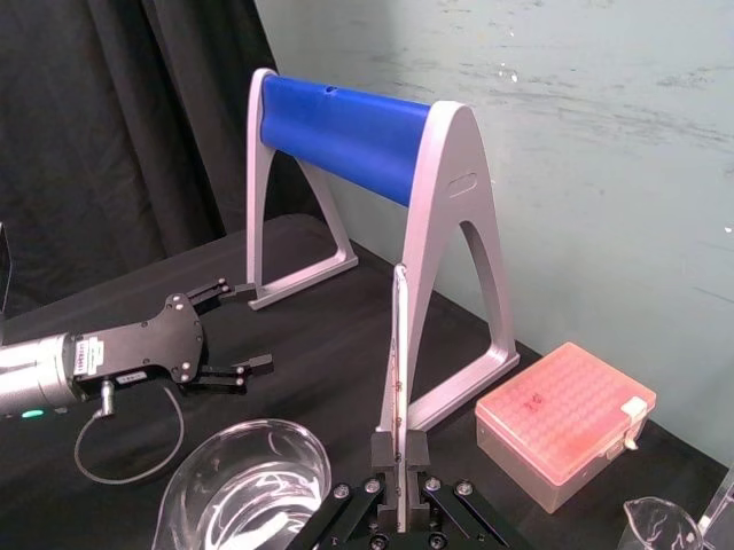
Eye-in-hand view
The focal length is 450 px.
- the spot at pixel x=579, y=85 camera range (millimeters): 585
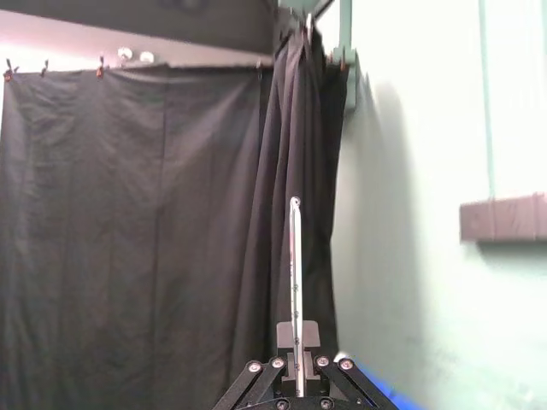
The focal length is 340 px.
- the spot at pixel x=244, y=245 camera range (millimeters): 1181
